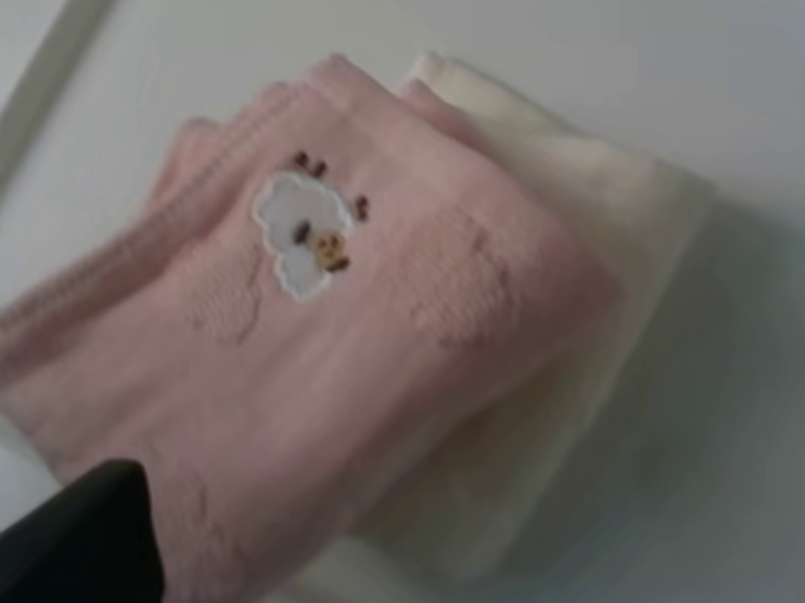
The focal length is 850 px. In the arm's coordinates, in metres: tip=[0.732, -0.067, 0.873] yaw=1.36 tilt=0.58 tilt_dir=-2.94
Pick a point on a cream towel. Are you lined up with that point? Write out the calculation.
Cream towel: at (596, 346)
Going straight down, the gripper lands at: (594, 432)
Error right in the image ≈ 0.003 m
Error up in the image ≈ 0.026 m
Image right, in the arm's axes = (cos(yaw), sin(yaw)) = (cos(1.36), sin(1.36)) = (0.209, 0.978)
Image up, in the arm's axes = (-sin(yaw), cos(yaw)) = (-0.978, 0.209)
Move = error right × image right + error up × image up = 0.003 × (0.209, 0.978) + 0.026 × (-0.978, 0.209) = (-0.025, 0.008) m
Goal = tip + move = (0.732, -0.067) + (-0.025, 0.008) = (0.707, -0.059) m
Length of the move = √((-0.025)² + 0.008²) = 0.026 m
Lined up (within 0.02 m)? 0.026 ≥ 0.02, so no
